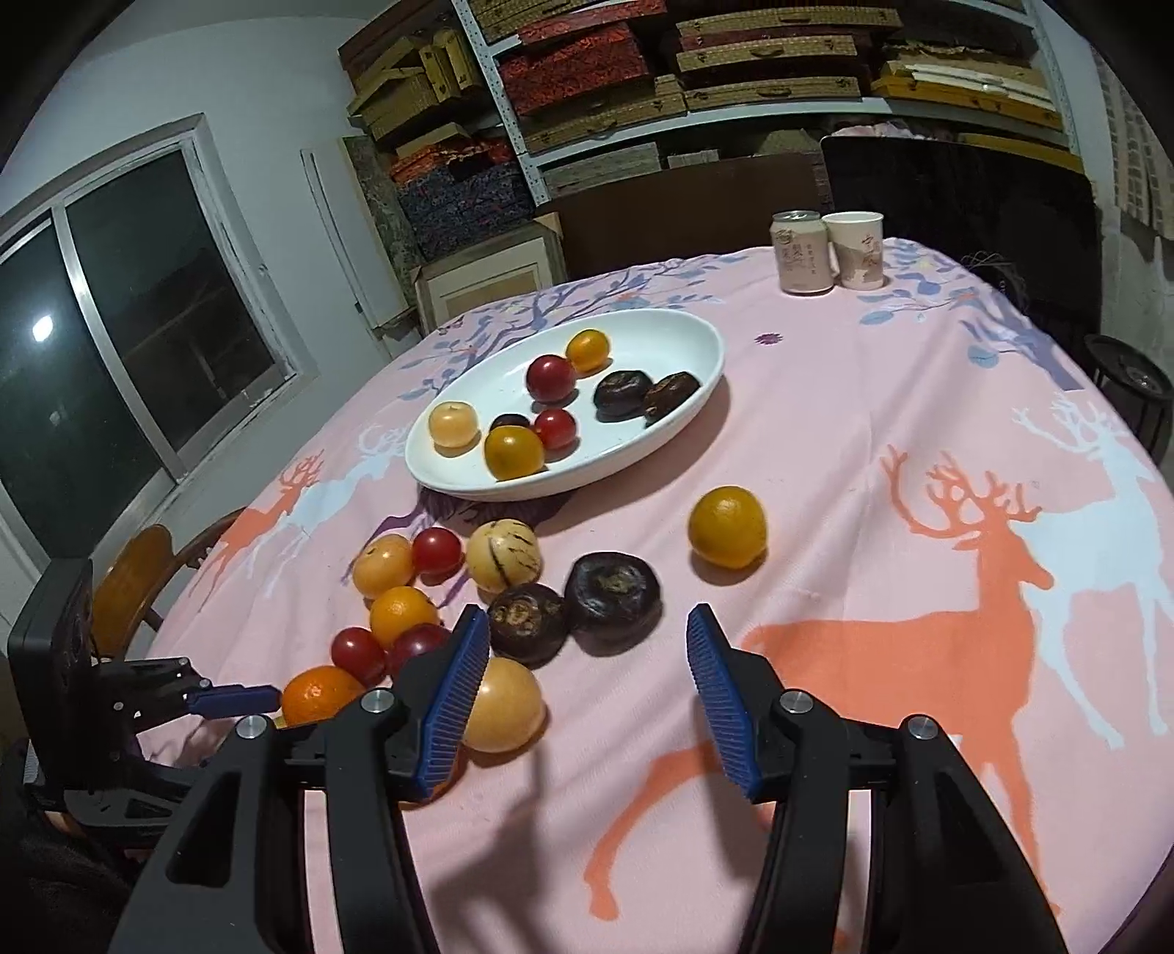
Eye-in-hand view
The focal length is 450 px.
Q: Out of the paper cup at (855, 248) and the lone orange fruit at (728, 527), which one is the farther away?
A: The paper cup is the more distant one.
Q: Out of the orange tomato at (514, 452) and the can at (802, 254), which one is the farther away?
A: The can is the more distant one.
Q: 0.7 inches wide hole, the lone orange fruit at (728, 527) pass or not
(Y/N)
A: N
